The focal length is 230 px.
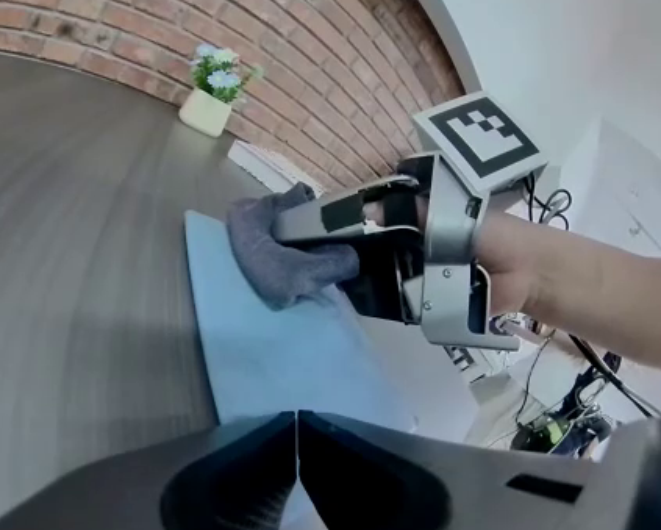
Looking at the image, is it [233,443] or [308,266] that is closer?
[233,443]

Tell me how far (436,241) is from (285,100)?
0.687m

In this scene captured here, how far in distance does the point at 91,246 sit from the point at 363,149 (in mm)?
885

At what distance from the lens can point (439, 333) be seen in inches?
5.28

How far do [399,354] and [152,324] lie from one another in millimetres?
265

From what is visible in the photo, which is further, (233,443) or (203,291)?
(203,291)

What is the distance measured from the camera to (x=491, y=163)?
12.1 centimetres

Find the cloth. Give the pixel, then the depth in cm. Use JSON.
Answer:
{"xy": [288, 250], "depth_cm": 16.9}

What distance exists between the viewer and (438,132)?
13.2 cm

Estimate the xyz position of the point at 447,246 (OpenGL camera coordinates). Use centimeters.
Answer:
(6.4, 1.1, -12.7)

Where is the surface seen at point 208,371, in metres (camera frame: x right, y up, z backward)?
(-0.058, -0.051, -0.095)

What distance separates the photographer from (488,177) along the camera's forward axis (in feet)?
0.392

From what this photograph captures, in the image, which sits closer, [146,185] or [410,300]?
[410,300]

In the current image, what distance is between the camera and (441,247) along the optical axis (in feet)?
0.420

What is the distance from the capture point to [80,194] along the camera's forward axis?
0.364 feet

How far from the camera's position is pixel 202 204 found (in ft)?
0.712

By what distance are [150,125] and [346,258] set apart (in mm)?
381

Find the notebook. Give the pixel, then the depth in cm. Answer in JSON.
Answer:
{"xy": [274, 358], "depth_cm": 13.3}

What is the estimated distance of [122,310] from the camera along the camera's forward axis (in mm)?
88
